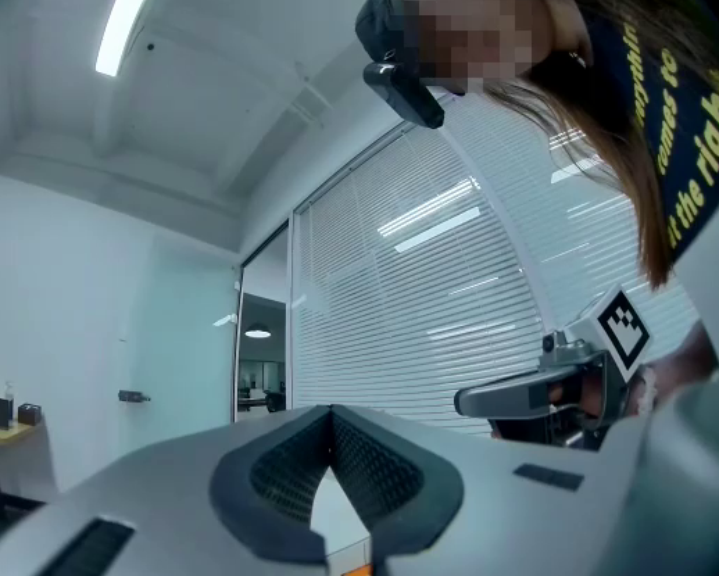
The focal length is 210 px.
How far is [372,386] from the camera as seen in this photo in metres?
0.745

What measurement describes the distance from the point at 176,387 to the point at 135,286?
34.81 inches

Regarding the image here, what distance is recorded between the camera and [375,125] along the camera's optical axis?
3.867 ft

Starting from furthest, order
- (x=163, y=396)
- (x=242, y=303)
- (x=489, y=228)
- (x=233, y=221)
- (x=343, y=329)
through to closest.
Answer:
(x=233, y=221) > (x=242, y=303) > (x=163, y=396) > (x=343, y=329) > (x=489, y=228)

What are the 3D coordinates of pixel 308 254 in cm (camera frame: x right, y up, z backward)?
(-30.6, 20.8, -125.2)

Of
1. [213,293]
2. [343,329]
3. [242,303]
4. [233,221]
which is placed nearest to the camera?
[343,329]

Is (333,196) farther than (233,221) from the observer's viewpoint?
No

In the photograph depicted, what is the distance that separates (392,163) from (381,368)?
1.007 m

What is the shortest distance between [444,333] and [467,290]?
0.155 metres

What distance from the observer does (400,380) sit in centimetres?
69.0

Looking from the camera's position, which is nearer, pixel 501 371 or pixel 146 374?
pixel 501 371

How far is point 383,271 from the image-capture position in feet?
2.891

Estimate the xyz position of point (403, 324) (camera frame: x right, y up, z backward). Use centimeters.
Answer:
(16.1, -13.0, -75.6)

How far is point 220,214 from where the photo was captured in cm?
209.0

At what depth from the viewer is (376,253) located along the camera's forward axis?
36.78 inches

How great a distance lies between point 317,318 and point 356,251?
0.385 meters

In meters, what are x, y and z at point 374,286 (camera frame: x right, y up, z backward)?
(0.062, 0.006, -0.889)

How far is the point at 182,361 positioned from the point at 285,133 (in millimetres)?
2413

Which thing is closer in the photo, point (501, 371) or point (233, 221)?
point (501, 371)

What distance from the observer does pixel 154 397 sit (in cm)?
97.1

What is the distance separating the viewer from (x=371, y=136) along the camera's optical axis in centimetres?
116.5

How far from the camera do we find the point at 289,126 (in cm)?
184.1

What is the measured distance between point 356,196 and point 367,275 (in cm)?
50.9
